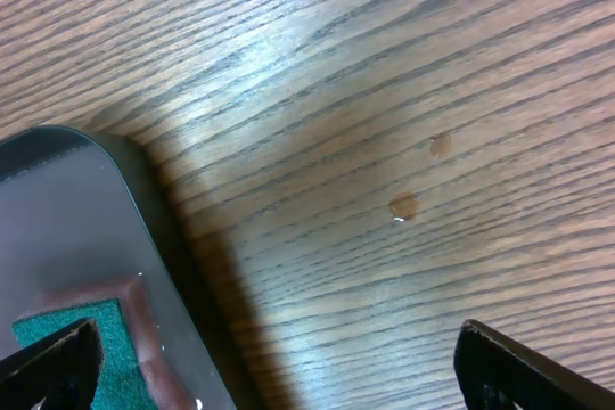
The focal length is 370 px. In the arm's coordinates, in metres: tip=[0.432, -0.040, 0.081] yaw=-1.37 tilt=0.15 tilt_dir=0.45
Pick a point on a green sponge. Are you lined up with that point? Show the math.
Green sponge: at (122, 393)
Spot straight below the gripper: (284, 227)
Gap right in the picture ≈ -0.075 m
Gap up in the picture ≈ -0.074 m
Picture right, in the arm's axes = (cos(yaw), sin(yaw)) = (cos(-1.37), sin(-1.37)) = (0.199, -0.980)
Picture up, in the arm's axes = (-sin(yaw), cos(yaw)) = (0.980, 0.199)
Move = gap right × picture right + gap up × picture up = -0.075 × (0.199, -0.980) + (-0.074) × (0.980, 0.199) = (-0.087, 0.059) m
New position = tip + move = (0.432, -0.040) + (-0.087, 0.059) = (0.345, 0.019) m
Length of the move = √((-0.087)² + 0.059²) = 0.105 m
Lined up (within 0.02 m)? 0.105 ≥ 0.02, so no
